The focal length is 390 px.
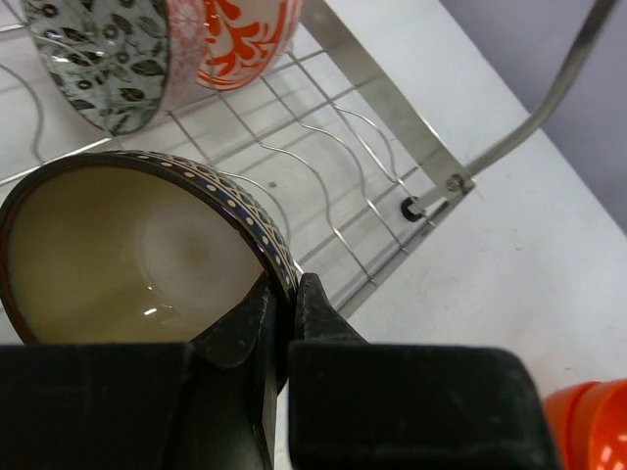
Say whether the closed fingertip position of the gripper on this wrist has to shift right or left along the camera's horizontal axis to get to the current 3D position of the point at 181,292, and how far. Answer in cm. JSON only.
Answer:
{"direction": "left", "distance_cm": 5.0}

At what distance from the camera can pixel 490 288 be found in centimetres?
35.8

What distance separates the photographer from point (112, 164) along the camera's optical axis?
0.11m

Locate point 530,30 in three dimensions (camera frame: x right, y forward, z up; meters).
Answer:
(0.292, 0.494, 0.270)

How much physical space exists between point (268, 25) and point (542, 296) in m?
0.35

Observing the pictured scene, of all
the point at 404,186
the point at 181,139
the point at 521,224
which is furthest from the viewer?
the point at 521,224

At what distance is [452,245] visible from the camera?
35.8 centimetres

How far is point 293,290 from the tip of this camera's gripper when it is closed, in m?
0.03

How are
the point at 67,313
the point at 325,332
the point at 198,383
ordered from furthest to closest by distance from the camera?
the point at 67,313 → the point at 325,332 → the point at 198,383

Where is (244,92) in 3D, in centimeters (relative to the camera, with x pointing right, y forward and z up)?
(-5.2, 32.2, 12.3)

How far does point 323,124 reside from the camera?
13.65 inches

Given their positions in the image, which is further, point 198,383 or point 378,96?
point 378,96

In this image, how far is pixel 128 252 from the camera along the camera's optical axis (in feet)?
0.54

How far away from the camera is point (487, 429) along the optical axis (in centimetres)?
3.0

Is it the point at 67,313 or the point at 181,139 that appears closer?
the point at 67,313

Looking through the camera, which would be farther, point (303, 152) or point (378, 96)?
point (303, 152)

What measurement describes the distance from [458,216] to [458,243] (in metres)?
0.03

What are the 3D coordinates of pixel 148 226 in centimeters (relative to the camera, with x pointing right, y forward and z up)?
(-6.7, 16.3, 0.5)

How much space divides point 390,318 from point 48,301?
229 millimetres

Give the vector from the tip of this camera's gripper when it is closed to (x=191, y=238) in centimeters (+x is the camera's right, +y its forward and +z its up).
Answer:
(-4.4, 1.6, 1.7)

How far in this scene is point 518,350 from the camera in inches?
13.58

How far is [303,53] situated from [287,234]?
0.639 ft

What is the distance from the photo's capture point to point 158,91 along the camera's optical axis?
0.758 feet

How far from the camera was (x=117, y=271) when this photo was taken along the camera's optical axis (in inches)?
6.52

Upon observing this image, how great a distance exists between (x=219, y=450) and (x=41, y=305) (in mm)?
129

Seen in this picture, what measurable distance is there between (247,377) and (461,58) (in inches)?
20.96

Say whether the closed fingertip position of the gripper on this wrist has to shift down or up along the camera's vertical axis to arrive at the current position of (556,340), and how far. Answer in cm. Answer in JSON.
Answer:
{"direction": "down", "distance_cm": 8.2}
